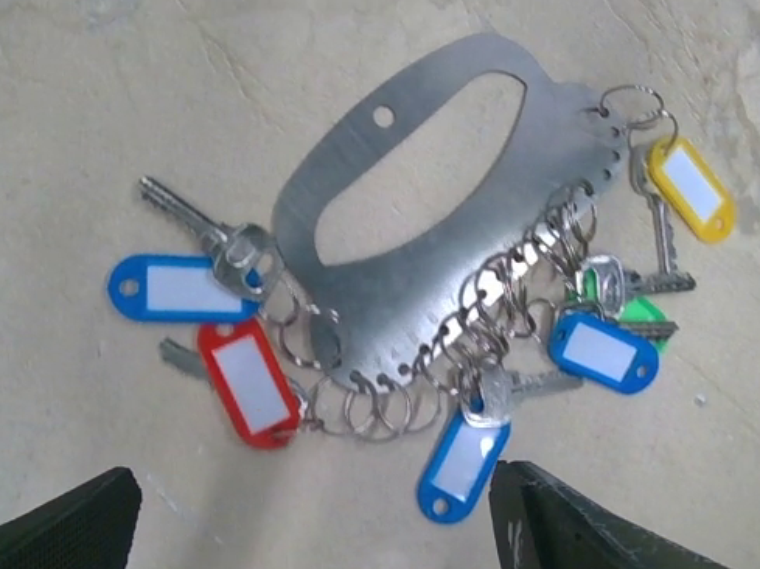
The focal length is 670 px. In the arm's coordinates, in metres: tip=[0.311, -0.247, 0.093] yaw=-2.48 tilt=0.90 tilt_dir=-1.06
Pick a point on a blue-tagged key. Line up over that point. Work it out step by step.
Blue-tagged key: pixel (162, 288)
Spot straight below the gripper: (285, 448)
Offset right in the image ≈ -0.041 m
Offset up in the image ≈ 0.053 m
Image right, in the arm's axes = (cos(yaw), sin(yaw)) = (cos(-2.48), sin(-2.48)) = (-0.789, -0.614)
Image up, in the arm's axes = (-sin(yaw), cos(yaw)) = (0.614, -0.789)
Move = offset right × image right + offset up × image up = -0.041 × (-0.789, -0.614) + 0.053 × (0.614, -0.789) = (0.065, -0.017) m
New position = tip + move = (0.311, -0.247) + (0.065, -0.017) = (0.376, -0.264) m
Length of the move = √(0.065² + (-0.017)²) = 0.067 m
Already lined up (within 0.02 m)? 0.067 ≥ 0.02, so no
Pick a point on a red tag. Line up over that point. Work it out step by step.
Red tag: pixel (258, 400)
Spot straight below the gripper: (285, 448)
Offset right in the image ≈ -0.010 m
Offset up in the image ≈ 0.017 m
Image right, in the arm's axes = (cos(yaw), sin(yaw)) = (cos(-2.48), sin(-2.48)) = (-0.789, -0.614)
Image up, in the arm's axes = (-sin(yaw), cos(yaw)) = (0.614, -0.789)
Move = offset right × image right + offset up × image up = -0.010 × (-0.789, -0.614) + 0.017 × (0.614, -0.789) = (0.018, -0.007) m
New position = tip + move = (0.311, -0.247) + (0.018, -0.007) = (0.329, -0.254) m
Length of the move = √(0.018² + (-0.007)²) = 0.019 m
Already lined up (within 0.02 m)? 0.019 < 0.02, so yes
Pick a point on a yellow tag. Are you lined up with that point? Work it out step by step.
Yellow tag: pixel (679, 174)
Spot straight below the gripper: (285, 448)
Offset right in the image ≈ 0.153 m
Offset up in the image ≈ 0.107 m
Image right, in the arm's axes = (cos(yaw), sin(yaw)) = (cos(-2.48), sin(-2.48)) = (-0.789, -0.614)
Image up, in the arm's axes = (-sin(yaw), cos(yaw)) = (0.614, -0.789)
Move = offset right × image right + offset up × image up = 0.153 × (-0.789, -0.614) + 0.107 × (0.614, -0.789) = (-0.055, -0.178) m
New position = tip + move = (0.311, -0.247) + (-0.055, -0.178) = (0.256, -0.425) m
Length of the move = √((-0.055)² + (-0.178)²) = 0.186 m
Lined up (within 0.02 m)? 0.186 ≥ 0.02, so no
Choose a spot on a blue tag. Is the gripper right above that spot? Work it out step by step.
Blue tag: pixel (470, 448)
Spot straight below the gripper: (285, 448)
Offset right in the image ≈ 0.066 m
Offset up in the image ≈ 0.000 m
Image right, in the arm's axes = (cos(yaw), sin(yaw)) = (cos(-2.48), sin(-2.48)) = (-0.789, -0.614)
Image up, in the arm's axes = (-sin(yaw), cos(yaw)) = (0.614, -0.789)
Move = offset right × image right + offset up × image up = 0.066 × (-0.789, -0.614) + 0.000 × (0.614, -0.789) = (-0.052, -0.041) m
New position = tip + move = (0.311, -0.247) + (-0.052, -0.041) = (0.259, -0.288) m
Length of the move = √((-0.052)² + (-0.041)²) = 0.066 m
Lined up (within 0.02 m)? 0.066 ≥ 0.02, so no
